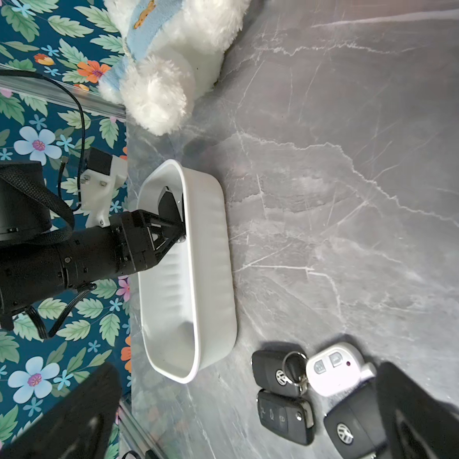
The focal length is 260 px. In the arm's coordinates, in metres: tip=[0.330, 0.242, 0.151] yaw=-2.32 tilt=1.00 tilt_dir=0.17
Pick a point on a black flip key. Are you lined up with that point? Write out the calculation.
Black flip key: pixel (353, 424)
Going straight down, the gripper lands at: (396, 316)
Gap right in the picture ≈ -0.027 m
Gap up in the picture ≈ -0.075 m
Picture right, in the arm's axes = (cos(yaw), sin(yaw)) = (cos(-2.32), sin(-2.32)) = (-0.681, -0.732)
Picture up, in the arm's axes = (-sin(yaw), cos(yaw)) = (0.732, -0.681)
Move = gap right × picture right + gap up × picture up = -0.027 × (-0.681, -0.732) + (-0.075) × (0.732, -0.681) = (-0.037, 0.071) m
New position = tip + move = (0.330, 0.242) + (-0.037, 0.071) = (0.293, 0.313) m
Distance to move = √((-0.037)² + 0.071²) = 0.080 m
Lined up (within 0.02 m)? 0.080 ≥ 0.02, so no
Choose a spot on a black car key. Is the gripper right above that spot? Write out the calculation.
Black car key: pixel (286, 416)
Going straight down, the gripper lands at: (396, 316)
Gap right in the picture ≈ -0.089 m
Gap up in the picture ≈ -0.098 m
Picture right, in the arm's axes = (cos(yaw), sin(yaw)) = (cos(-2.32), sin(-2.32)) = (-0.681, -0.732)
Picture up, in the arm's axes = (-sin(yaw), cos(yaw)) = (0.732, -0.681)
Move = gap right × picture right + gap up × picture up = -0.089 × (-0.681, -0.732) + (-0.098) × (0.732, -0.681) = (-0.011, 0.132) m
New position = tip + move = (0.330, 0.242) + (-0.011, 0.132) = (0.319, 0.374) m
Distance to move = √((-0.011)² + 0.132²) = 0.132 m
Lined up (within 0.02 m)? 0.132 ≥ 0.02, so no
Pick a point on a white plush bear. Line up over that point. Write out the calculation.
White plush bear: pixel (179, 34)
Going straight down, the gripper lands at: (396, 316)
Gap right in the picture ≈ -0.180 m
Gap up in the picture ≈ 0.265 m
Picture right, in the arm's axes = (cos(yaw), sin(yaw)) = (cos(-2.32), sin(-2.32)) = (-0.681, -0.732)
Picture up, in the arm's axes = (-sin(yaw), cos(yaw)) = (0.732, -0.681)
Move = gap right × picture right + gap up × picture up = -0.180 × (-0.681, -0.732) + 0.265 × (0.732, -0.681) = (0.317, -0.049) m
New position = tip + move = (0.330, 0.242) + (0.317, -0.049) = (0.647, 0.193) m
Distance to move = √(0.317² + (-0.049)²) = 0.321 m
Lined up to begin with (within 0.02 m)? 0.321 ≥ 0.02, so no
